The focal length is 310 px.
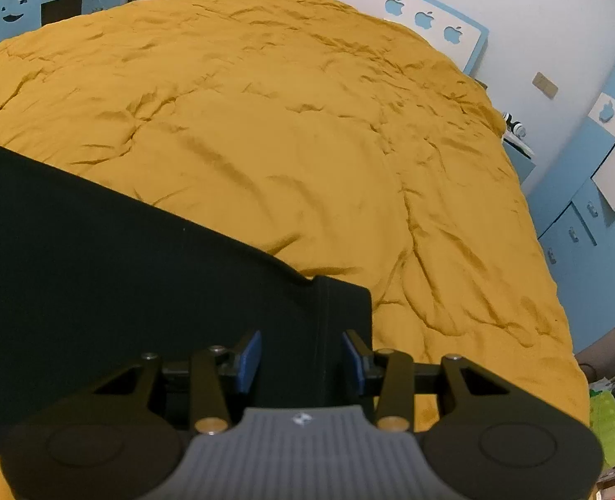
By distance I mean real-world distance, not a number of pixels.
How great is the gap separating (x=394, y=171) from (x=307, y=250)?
20.7 centimetres

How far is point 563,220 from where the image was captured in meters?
1.264

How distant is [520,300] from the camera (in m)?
0.285

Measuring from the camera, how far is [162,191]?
0.845 feet

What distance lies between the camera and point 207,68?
1.623ft

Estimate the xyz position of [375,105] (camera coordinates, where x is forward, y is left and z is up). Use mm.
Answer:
(560, -137, 289)

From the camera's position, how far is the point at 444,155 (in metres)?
0.531

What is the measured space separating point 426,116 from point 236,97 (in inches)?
18.33

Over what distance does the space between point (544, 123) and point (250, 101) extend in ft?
6.129

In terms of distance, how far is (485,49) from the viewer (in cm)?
122.2

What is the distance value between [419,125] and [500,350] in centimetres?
50.1

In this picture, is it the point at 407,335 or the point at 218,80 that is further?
the point at 218,80

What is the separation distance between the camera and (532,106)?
1.322 metres

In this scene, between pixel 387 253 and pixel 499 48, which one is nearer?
pixel 387 253

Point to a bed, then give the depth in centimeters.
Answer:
(307,150), 35.7 centimeters

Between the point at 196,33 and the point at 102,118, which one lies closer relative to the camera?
the point at 102,118

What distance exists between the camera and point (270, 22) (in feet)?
2.993

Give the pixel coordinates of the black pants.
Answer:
(121,274)

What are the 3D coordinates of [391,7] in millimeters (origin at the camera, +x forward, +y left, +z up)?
(1201, -440, 1275)
